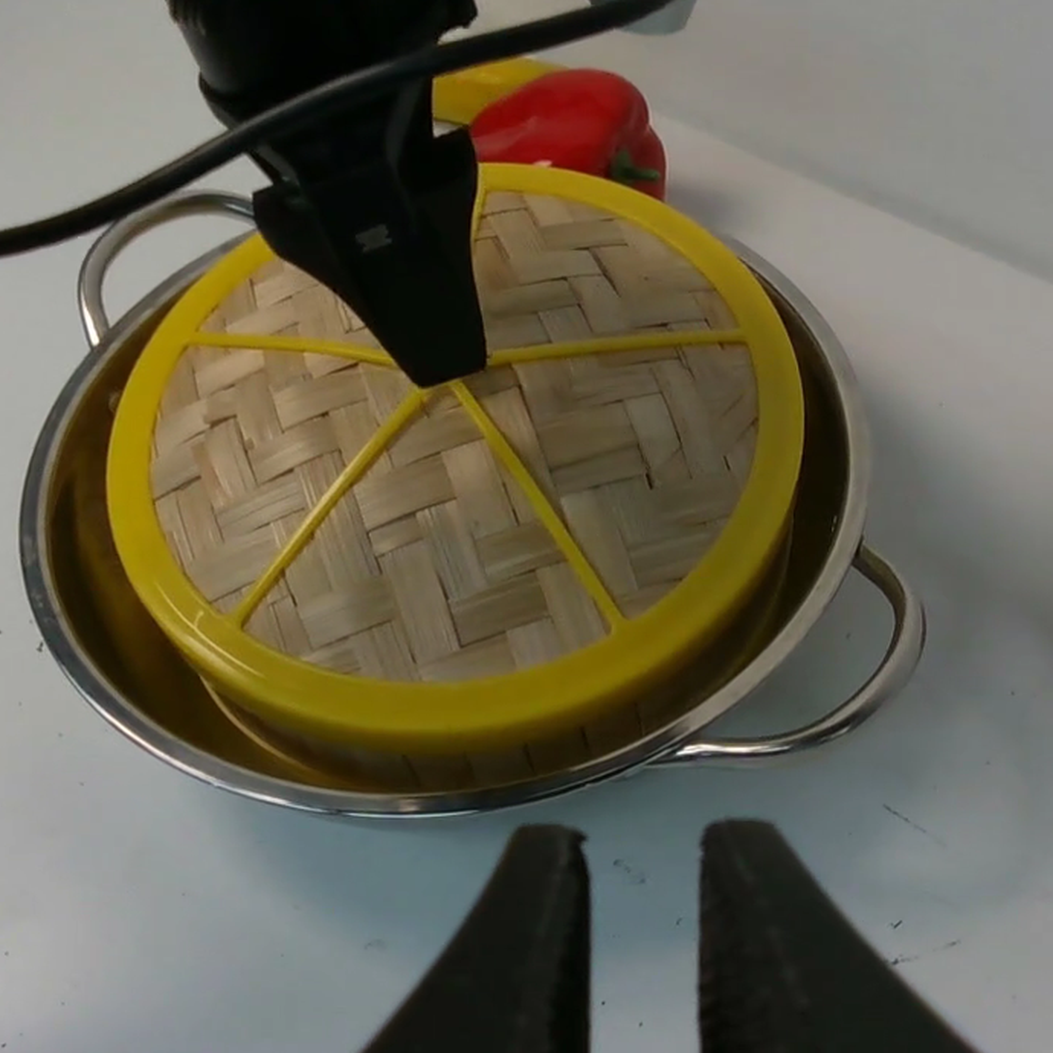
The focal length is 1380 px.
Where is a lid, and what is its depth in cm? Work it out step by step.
Location: (434, 562)
Opposite edges: (127, 573), (794, 364)
Apparent span = sqrt((794 - 127)^2 + (573 - 364)^2) = 699 px
Real span: about 22.1 cm
Depth = focal length * real span / apparent span = 1380 * 22.1 / 699 = 43.6 cm
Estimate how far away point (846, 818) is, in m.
0.46
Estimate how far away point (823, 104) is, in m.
0.64
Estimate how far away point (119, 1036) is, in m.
0.43
